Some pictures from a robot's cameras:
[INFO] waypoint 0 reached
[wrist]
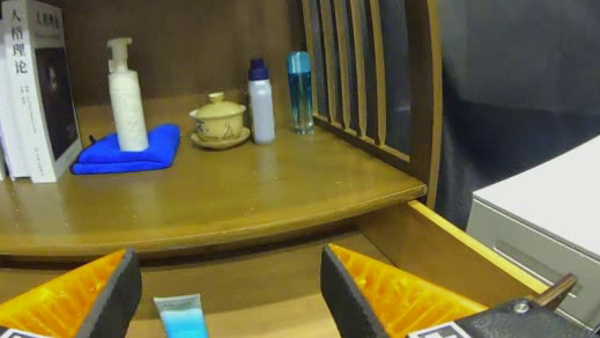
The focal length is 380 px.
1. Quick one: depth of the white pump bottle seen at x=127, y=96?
46.2 centimetres.
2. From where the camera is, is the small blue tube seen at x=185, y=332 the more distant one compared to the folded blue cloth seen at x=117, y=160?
Nope.
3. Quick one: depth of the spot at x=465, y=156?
That's 118.3 centimetres.
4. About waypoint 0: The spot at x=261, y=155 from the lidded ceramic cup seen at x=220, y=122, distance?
Estimated: 8.0 centimetres.
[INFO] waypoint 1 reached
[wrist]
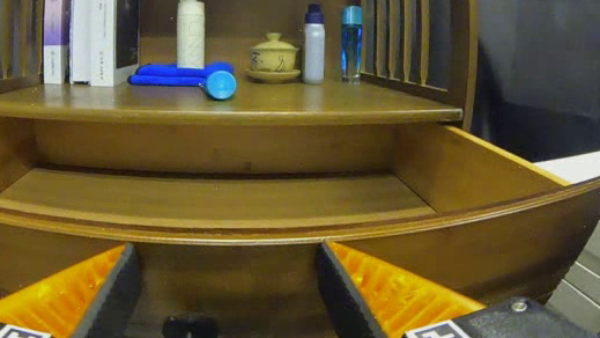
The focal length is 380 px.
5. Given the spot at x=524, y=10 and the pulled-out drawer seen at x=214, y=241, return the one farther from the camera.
It's the spot at x=524, y=10.
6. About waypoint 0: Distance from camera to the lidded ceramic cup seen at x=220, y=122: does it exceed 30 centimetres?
Yep.
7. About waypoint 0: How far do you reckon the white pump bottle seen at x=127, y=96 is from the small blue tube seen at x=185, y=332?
Straight line: 35.3 centimetres.
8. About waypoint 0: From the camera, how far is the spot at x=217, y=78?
59.9 centimetres from the camera.
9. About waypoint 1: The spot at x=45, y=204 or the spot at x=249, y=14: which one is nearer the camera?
The spot at x=45, y=204, by the look of it.
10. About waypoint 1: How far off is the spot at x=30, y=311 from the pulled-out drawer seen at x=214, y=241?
It comes to 7.7 centimetres.
